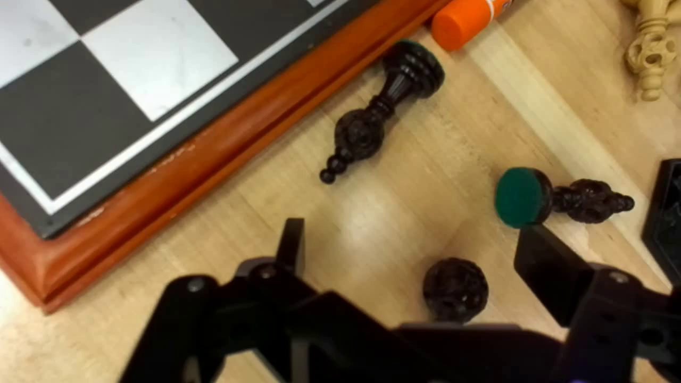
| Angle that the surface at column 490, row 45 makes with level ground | 0 degrees |
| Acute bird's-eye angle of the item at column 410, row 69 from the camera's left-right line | 48 degrees |
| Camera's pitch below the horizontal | 77 degrees |
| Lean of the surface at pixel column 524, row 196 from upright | 12 degrees |
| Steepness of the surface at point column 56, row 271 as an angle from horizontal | 8 degrees |
